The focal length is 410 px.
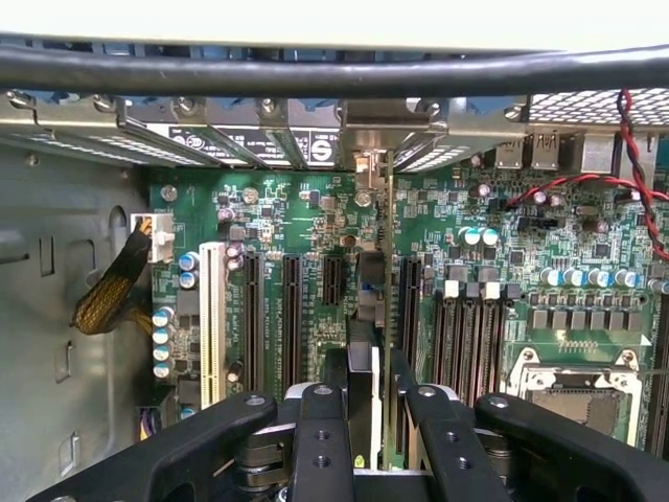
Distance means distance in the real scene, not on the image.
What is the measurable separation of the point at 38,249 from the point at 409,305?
0.162m

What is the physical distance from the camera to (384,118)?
0.099 meters

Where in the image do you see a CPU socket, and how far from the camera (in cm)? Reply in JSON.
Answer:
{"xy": [576, 387], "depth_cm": 22.4}

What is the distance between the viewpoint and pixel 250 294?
0.215 m

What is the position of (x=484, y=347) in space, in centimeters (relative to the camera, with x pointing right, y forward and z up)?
(8.1, 22.1, -4.9)

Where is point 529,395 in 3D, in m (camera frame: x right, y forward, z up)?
(0.107, 0.223, -0.077)

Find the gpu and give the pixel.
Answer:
[391,242]

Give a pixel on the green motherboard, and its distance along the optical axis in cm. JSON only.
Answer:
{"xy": [281, 208], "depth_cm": 21.4}

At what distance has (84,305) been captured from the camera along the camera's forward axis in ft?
0.490

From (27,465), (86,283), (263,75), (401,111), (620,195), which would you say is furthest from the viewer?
(620,195)

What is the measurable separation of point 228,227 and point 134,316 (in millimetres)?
65

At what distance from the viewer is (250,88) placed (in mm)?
71

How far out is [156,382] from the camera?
8.66 inches

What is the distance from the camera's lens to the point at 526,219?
213mm

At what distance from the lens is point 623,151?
0.604 ft

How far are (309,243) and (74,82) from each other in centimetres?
15.2

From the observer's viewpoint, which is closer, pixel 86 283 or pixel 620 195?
pixel 86 283

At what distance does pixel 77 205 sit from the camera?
0.541 feet

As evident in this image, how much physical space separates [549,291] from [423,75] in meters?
0.189

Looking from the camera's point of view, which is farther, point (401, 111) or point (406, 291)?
point (406, 291)
